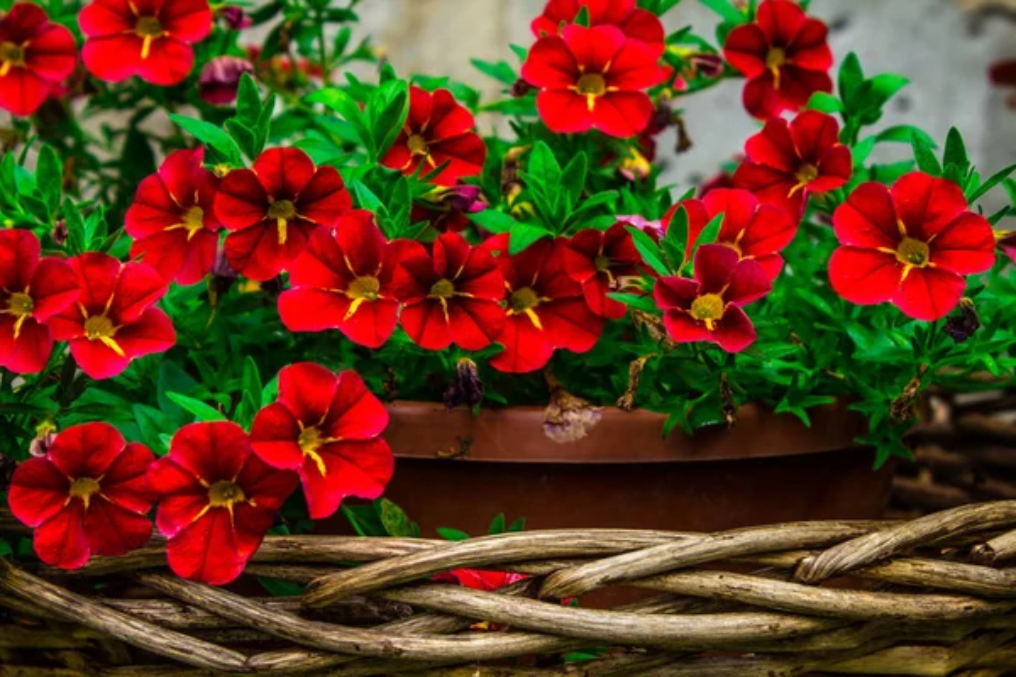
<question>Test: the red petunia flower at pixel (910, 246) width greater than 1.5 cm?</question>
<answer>Yes</answer>
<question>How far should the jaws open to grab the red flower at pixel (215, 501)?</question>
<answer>About 3.2 cm across.</answer>
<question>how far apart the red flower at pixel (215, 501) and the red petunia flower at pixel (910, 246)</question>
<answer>About 15.0 cm apart.</answer>
